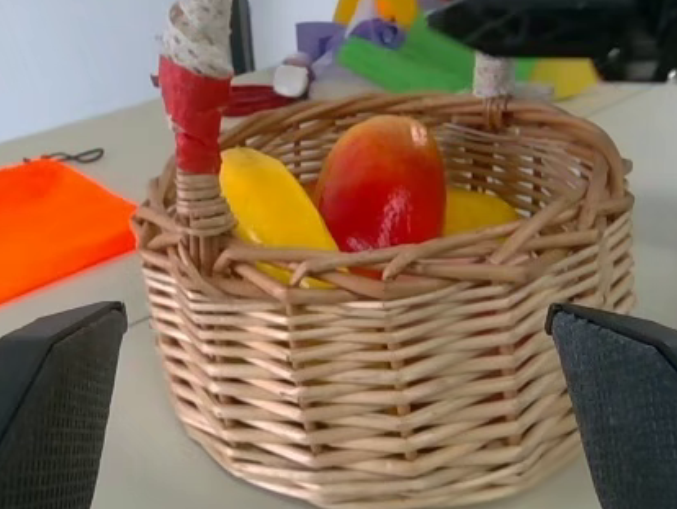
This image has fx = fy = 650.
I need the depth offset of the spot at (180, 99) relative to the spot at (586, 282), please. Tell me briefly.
About -4.8 cm.
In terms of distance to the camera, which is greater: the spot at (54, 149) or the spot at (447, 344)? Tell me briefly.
The spot at (54, 149), by depth.
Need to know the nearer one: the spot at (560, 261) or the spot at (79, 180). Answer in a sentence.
The nearer one is the spot at (560, 261).
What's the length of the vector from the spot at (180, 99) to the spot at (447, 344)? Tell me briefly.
Close to 11.3 cm.
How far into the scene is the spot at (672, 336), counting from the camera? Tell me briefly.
Looks like 8.3 cm.
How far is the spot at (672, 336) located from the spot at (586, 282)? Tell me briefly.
Looks like 15.8 cm.
